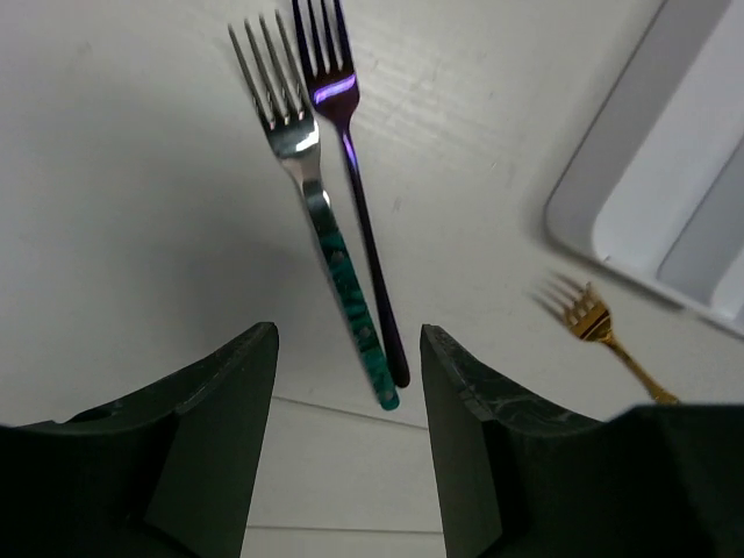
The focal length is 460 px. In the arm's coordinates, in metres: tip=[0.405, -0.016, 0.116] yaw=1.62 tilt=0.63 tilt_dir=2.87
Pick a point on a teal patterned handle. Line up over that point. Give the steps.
Teal patterned handle: at (334, 250)
Spot straight below the gripper: (312, 261)
Gap right in the picture ≈ 0.011 m
Gap up in the picture ≈ 0.007 m
Picture right, in the arm's axes = (cos(yaw), sin(yaw)) = (cos(1.62), sin(1.62)) = (-0.049, 0.999)
Picture up, in the arm's axes = (-sin(yaw), cos(yaw)) = (-0.999, -0.049)
Move = gap right × picture right + gap up × picture up = 0.011 × (-0.049, 0.999) + 0.007 × (-0.999, -0.049) = (-0.008, 0.011) m
New position = tip + move = (0.405, -0.016) + (-0.008, 0.011) = (0.397, -0.005) m
Distance to move = √((-0.008)² + 0.011²) = 0.014 m
Lined up before the move (within 0.02 m)? 0.014 < 0.02, so yes
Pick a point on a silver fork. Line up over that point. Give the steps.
Silver fork: at (293, 134)
Spot straight below the gripper: (312, 261)
Gap right in the picture ≈ -0.008 m
Gap up in the picture ≈ 0.065 m
Picture right, in the arm's axes = (cos(yaw), sin(yaw)) = (cos(1.62), sin(1.62)) = (-0.049, 0.999)
Picture up, in the arm's axes = (-sin(yaw), cos(yaw)) = (-0.999, -0.049)
Move = gap right × picture right + gap up × picture up = -0.008 × (-0.049, 0.999) + 0.065 × (-0.999, -0.049) = (-0.065, -0.011) m
New position = tip + move = (0.405, -0.016) + (-0.065, -0.011) = (0.340, -0.027) m
Distance to move = √((-0.065)² + (-0.011)²) = 0.066 m
Lined up before the move (within 0.02 m)? 0.066 ≥ 0.02, so no
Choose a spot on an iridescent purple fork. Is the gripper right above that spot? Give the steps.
Iridescent purple fork: at (331, 84)
Spot straight below the gripper: (312, 261)
Gap right in the picture ≈ 0.011 m
Gap up in the picture ≈ 0.088 m
Picture right, in the arm's axes = (cos(yaw), sin(yaw)) = (cos(1.62), sin(1.62)) = (-0.049, 0.999)
Picture up, in the arm's axes = (-sin(yaw), cos(yaw)) = (-0.999, -0.049)
Move = gap right × picture right + gap up × picture up = 0.011 × (-0.049, 0.999) + 0.088 × (-0.999, -0.049) = (-0.088, 0.007) m
New position = tip + move = (0.405, -0.016) + (-0.088, 0.007) = (0.317, -0.009) m
Distance to move = √((-0.088)² + 0.007²) = 0.088 m
Lined up (within 0.02 m)? 0.088 ≥ 0.02, so no
